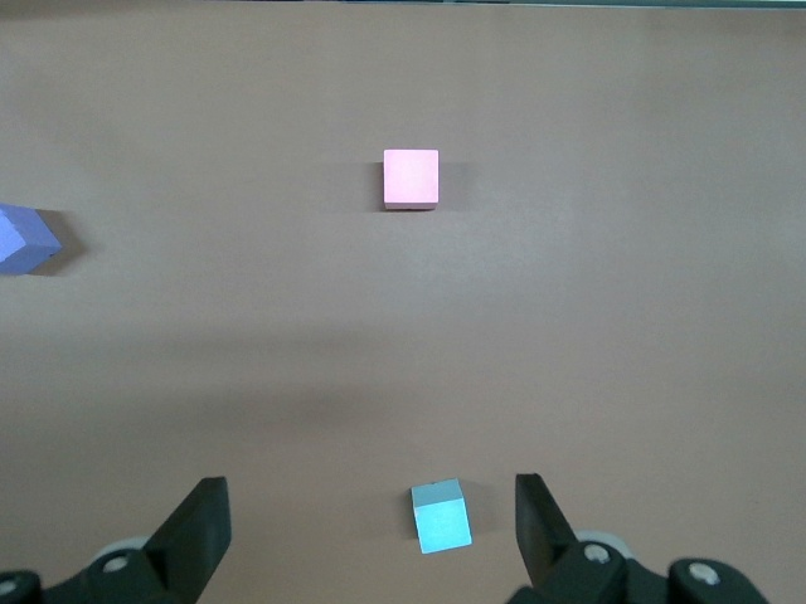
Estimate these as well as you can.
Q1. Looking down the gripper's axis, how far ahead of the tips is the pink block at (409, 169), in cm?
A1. 41.2 cm.

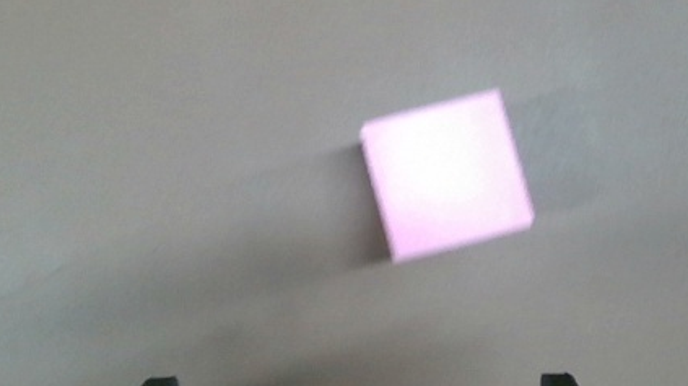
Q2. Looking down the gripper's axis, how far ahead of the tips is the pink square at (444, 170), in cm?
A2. 11.0 cm.

